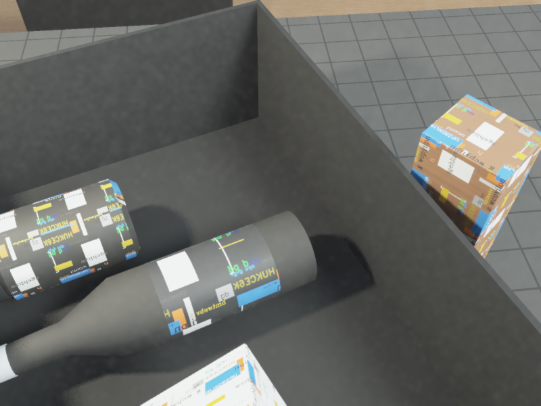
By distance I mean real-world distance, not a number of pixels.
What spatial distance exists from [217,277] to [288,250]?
7.2 centimetres

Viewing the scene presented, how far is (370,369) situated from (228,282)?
15.8 cm

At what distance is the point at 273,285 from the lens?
1.775 ft

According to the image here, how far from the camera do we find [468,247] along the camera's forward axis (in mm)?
425

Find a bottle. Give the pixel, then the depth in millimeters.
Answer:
(174, 296), 508 millimeters

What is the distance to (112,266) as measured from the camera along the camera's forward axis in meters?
0.612

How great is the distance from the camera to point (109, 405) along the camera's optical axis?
0.516 m

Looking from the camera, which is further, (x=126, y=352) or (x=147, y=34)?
(x=147, y=34)

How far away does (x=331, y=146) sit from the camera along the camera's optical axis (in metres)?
0.585

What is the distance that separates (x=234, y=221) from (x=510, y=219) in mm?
316

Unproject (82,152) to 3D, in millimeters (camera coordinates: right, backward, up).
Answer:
(-222, -676, 59)

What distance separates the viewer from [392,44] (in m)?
0.877

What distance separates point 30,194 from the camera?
0.676 metres

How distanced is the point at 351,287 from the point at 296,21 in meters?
0.497

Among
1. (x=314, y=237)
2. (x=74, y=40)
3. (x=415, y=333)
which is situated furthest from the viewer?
(x=74, y=40)

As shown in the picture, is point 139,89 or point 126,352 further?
point 139,89

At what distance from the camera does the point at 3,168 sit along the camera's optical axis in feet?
2.111

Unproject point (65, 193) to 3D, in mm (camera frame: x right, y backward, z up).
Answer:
(-205, -573, 9)
